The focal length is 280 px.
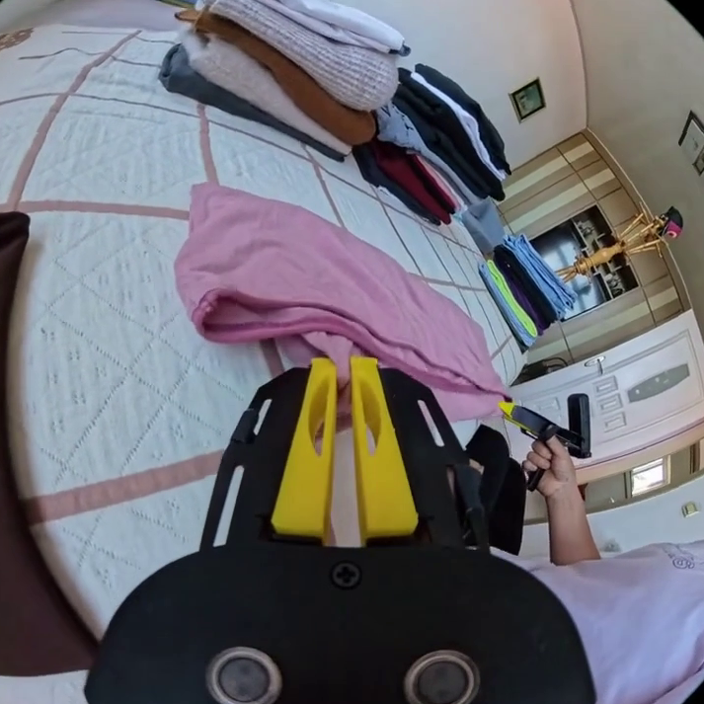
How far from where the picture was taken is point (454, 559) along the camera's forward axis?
4.7cm

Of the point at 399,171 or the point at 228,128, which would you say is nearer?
the point at 228,128

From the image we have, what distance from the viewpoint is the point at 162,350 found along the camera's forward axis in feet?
0.514

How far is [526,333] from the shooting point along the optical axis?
3.538 ft

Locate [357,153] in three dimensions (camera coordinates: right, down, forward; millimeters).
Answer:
(23, -518, 616)

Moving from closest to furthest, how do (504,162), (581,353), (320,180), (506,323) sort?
1. (320,180)
2. (504,162)
3. (506,323)
4. (581,353)

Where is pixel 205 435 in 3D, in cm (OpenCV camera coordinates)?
(-9.3, 5.4, 15.7)

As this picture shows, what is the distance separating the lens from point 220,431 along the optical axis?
165mm

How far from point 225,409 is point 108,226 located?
181mm

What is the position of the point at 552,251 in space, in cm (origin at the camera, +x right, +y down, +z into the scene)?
(300.8, -151.3, 337.0)

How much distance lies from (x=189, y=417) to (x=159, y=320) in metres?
0.072

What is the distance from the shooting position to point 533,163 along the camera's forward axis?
305.5 cm

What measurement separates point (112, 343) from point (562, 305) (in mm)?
1368

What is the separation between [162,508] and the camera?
118 mm

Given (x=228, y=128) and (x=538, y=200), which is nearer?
(x=228, y=128)

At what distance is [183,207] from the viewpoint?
21.6cm

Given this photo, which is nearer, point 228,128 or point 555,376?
point 228,128

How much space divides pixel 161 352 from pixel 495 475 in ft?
2.189

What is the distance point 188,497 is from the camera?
132 millimetres

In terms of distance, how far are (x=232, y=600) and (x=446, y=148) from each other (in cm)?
76.3

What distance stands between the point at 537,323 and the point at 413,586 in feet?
4.249

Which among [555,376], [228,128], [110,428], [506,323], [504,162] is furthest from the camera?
[555,376]

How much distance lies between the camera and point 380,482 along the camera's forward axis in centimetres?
7.1
